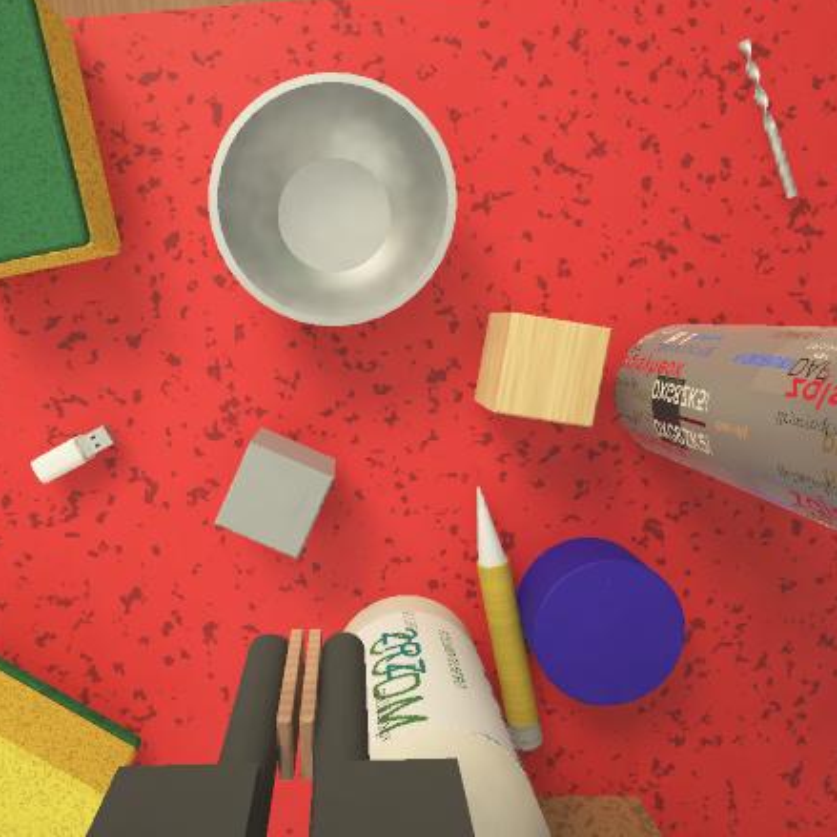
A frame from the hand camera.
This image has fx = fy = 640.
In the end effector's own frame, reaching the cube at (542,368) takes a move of 7.5 centimetres right, 3.6 centimetres up and 11.4 centimetres forward.
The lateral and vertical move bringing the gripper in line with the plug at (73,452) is 9.8 centimetres left and 0.1 centimetres up.
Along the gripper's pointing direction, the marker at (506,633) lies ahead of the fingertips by 12.9 centimetres.
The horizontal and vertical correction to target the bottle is 3.5 centimetres right and 5.9 centimetres down.
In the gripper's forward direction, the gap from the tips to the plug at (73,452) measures 13.2 centimetres.
